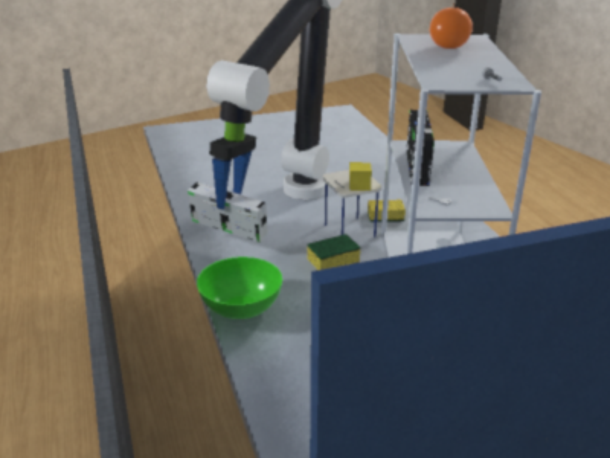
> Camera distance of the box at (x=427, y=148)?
4.1 feet
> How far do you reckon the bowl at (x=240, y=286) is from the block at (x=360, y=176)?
1.2 feet
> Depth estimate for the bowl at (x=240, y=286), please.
4.6 feet
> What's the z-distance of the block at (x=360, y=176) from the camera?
4.9 feet
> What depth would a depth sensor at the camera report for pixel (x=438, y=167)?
4.5 feet
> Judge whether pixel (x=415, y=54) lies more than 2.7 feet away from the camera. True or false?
true
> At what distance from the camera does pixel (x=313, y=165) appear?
5.6 feet
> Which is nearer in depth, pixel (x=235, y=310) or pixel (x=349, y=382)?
pixel (x=349, y=382)
